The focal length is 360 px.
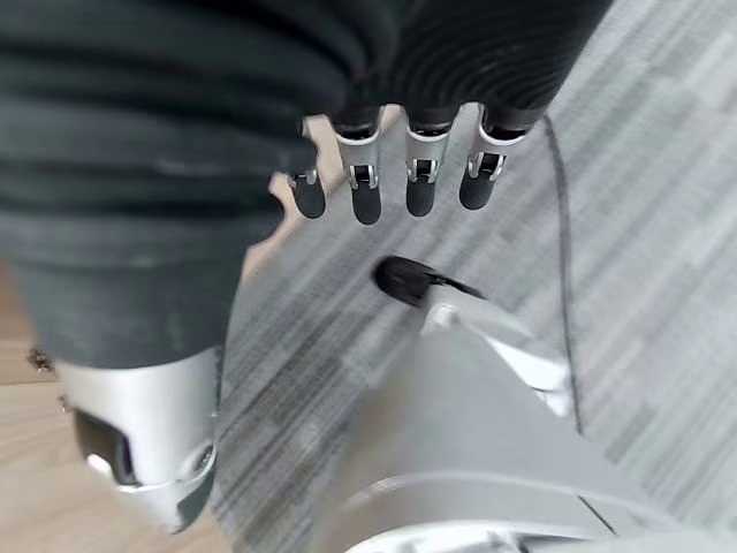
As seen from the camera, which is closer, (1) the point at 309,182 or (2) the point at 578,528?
(2) the point at 578,528

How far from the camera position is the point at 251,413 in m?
0.582

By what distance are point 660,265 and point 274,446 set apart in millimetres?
667

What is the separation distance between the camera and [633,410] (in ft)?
1.797

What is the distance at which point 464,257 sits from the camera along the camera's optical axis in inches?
23.21

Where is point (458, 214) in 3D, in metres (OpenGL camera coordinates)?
(0.178, 0.129, -0.599)

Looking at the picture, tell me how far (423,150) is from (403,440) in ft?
0.403

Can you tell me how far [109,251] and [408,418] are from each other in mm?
138

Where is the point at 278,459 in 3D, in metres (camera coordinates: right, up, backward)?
(-0.113, -0.259, -0.570)

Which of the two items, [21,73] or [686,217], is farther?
[686,217]

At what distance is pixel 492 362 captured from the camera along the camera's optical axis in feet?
0.709

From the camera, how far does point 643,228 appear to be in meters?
0.578

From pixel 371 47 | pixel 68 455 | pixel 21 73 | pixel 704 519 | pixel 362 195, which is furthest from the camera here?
pixel 704 519

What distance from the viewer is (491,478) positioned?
116 mm

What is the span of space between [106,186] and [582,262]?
26.23 inches

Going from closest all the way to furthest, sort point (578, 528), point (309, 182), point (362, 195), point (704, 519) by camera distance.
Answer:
1. point (578, 528)
2. point (309, 182)
3. point (362, 195)
4. point (704, 519)

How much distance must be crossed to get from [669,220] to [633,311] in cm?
15.9

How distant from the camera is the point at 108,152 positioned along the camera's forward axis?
0.039 metres

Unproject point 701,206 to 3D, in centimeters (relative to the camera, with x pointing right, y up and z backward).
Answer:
(55.9, 13.8, -57.6)

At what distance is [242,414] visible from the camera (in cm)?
58.2

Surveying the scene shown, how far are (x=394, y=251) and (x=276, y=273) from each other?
199 millimetres

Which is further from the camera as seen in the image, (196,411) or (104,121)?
(196,411)

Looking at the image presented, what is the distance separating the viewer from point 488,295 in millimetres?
580
